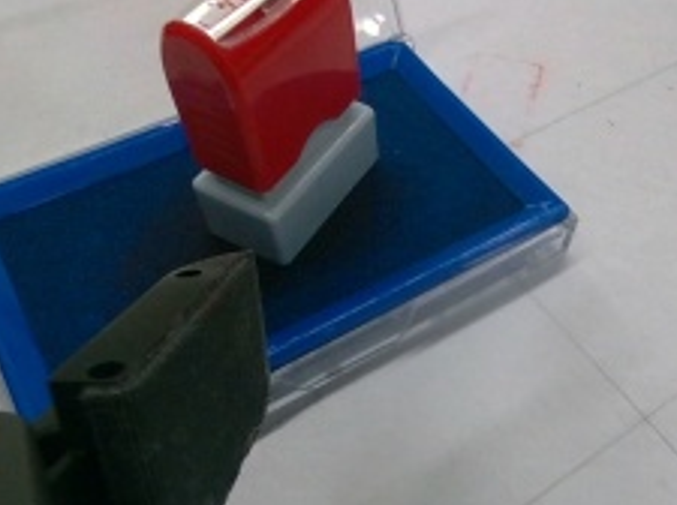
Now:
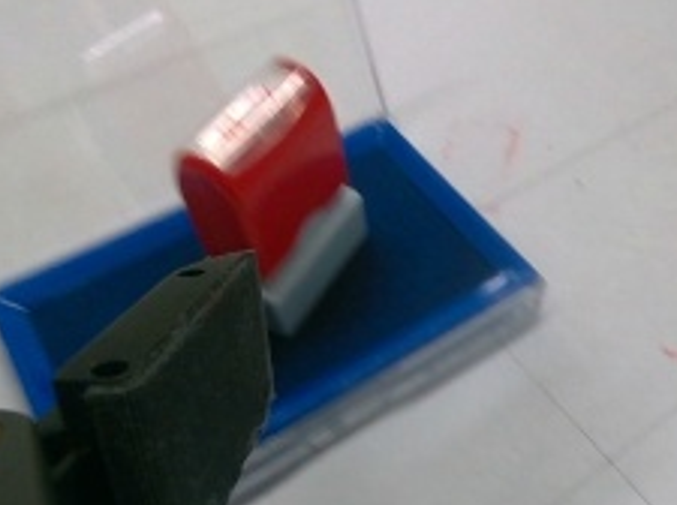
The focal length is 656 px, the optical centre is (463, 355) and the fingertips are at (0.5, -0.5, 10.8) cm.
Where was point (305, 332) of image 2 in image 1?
[304, 257]
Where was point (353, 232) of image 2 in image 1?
[363, 153]
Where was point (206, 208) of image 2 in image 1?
[202, 114]
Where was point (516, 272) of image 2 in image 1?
[543, 208]
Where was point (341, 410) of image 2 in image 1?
[343, 352]
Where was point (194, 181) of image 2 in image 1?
[189, 81]
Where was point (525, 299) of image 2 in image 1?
[551, 239]
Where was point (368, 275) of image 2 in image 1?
[378, 202]
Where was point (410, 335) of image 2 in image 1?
[424, 272]
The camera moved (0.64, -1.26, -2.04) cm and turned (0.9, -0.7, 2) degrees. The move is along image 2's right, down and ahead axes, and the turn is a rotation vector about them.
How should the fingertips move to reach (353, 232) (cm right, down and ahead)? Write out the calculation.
Match in image 1: (363, 153)
Lens distortion: small
Corrected for the turn = (363, 153) rotated by (-0.9, 0.7, -2) degrees = (365, 168)
Parallax in y = 168 - 232 = -64 px
Pixels from centre = 168 - 355 = -187 px
Depth = (focal length * move down - pixels from centre * move ahead) / parallax = (656 * (-1.26) - (-187) * (-2.04)) / (-64) = (-826.56 - 381.48) / (-64) = -1208.04 / (-64) = 18.9 cm
Right of the camera = (x - centre x) * depth / focal length = (353 - 463) * 18.9 / 656 = -3.2 cm
Down from the camera = (y - centre y) * depth / focal length = (232 - 355) * 18.9 / 656 = -3.5 cm
From the fingertips = (right, down, depth) - fingertips = (-3.2, -3.5, 18.9) - (0.5, -0.5, 10.8) = (-3.7, -3.0, 8.1) cm
Would the fingertips close on that exact spot? no
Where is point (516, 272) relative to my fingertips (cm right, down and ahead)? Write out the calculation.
Match in image 1: (543, 208)
Lens distortion: small
Corrected for the turn = (543, 208) rotated by (-0.9, 0.7, -2) degrees = (546, 216)
Parallax in y = 216 - 272 = -56 px
Pixels from centre = 216 - 355 = -139 px
Depth = (focal length * move down - pixels from centre * move ahead) / parallax = (656 * (-1.26) - (-139) * (-2.04)) / (-56) = (-826.56 - 283.56) / (-56) = -1110.12 / (-56) = 19.8 cm
Right of the camera = (x - centre x) * depth / focal length = (516 - 463) * 19.8 / 656 = 1.6 cm
Down from the camera = (y - centre y) * depth / focal length = (272 - 355) * 19.8 / 656 = -2.5 cm
From the fingertips = (right, down, depth) - fingertips = (1.6, -2.5, 19.8) - (0.5, -0.5, 10.8) = (1.1, -2.0, 9.0) cm
Would the fingertips close on that exact spot? no
